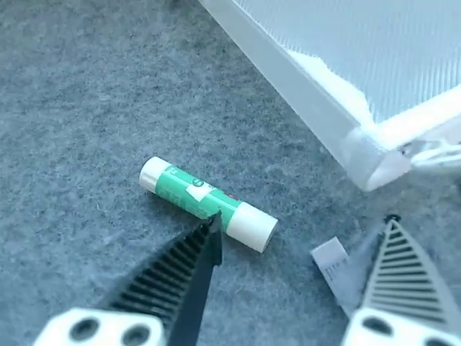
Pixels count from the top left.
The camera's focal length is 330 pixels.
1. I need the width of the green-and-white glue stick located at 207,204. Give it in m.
0.020 m.
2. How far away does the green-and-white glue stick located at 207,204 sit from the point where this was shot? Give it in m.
0.182 m.
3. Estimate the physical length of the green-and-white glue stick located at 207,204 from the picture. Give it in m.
0.085 m.
